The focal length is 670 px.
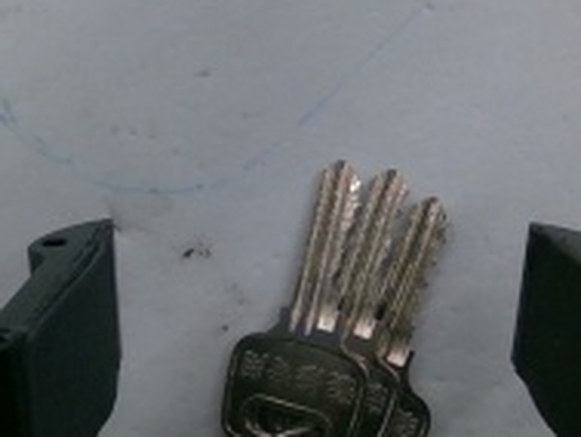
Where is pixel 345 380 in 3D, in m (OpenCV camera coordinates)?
(0.009, 0.028, 0.114)

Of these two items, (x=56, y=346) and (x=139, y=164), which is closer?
(x=56, y=346)

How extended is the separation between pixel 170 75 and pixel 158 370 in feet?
0.18

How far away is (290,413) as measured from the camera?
11.4 centimetres

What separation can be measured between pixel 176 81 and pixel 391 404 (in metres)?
0.07

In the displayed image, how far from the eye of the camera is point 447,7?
128mm

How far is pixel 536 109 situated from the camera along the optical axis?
12.6 cm

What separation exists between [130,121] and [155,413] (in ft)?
0.17

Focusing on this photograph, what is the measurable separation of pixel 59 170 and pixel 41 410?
0.06 m

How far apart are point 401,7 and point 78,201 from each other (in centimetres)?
7.0

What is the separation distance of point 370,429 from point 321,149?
0.165ft

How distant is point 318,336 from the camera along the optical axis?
0.12 metres

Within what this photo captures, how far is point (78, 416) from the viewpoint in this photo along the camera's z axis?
0.08 metres

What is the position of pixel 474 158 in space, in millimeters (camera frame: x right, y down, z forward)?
(34, -11, 125)

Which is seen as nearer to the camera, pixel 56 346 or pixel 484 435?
pixel 56 346

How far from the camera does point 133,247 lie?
0.12m

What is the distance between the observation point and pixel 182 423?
0.385ft

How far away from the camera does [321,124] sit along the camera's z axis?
124 millimetres

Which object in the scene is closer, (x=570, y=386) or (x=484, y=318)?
(x=570, y=386)

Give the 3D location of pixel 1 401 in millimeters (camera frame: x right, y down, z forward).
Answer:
(-28, 18, 63)

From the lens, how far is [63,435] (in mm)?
72
